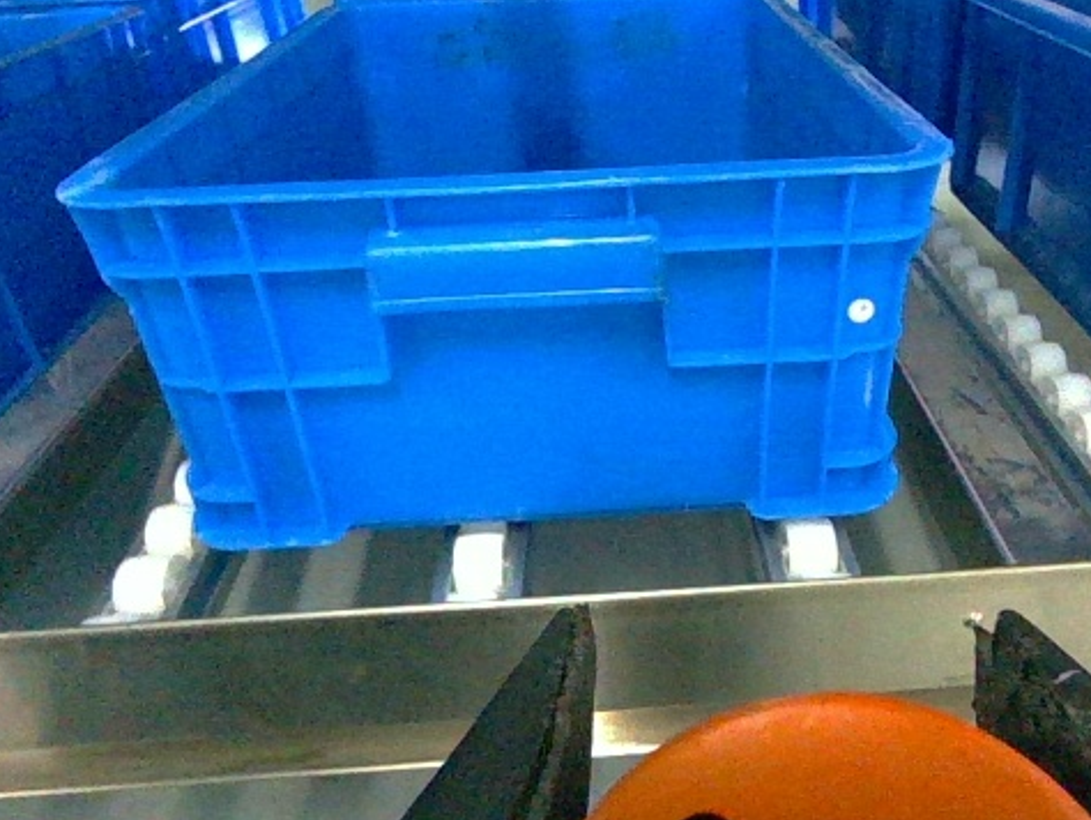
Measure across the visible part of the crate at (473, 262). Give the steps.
Real size ≈ 29.9 cm
Edge pixels: (112, 284), (918, 237)
Size in pixels = √((918 − 112)² + (284 − 237)²) = 807 px
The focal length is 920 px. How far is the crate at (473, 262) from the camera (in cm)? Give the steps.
Depth = focal length × real size / size in pixels = 920 × 29.9 / 807 = 34.1 cm
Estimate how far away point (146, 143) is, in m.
0.373
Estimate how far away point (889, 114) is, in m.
0.380
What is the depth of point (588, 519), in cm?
42.8
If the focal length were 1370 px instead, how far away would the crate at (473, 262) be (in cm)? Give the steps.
Depth = focal length × real size / size in pixels = 1370 × 29.9 / 807 = 50.8 cm
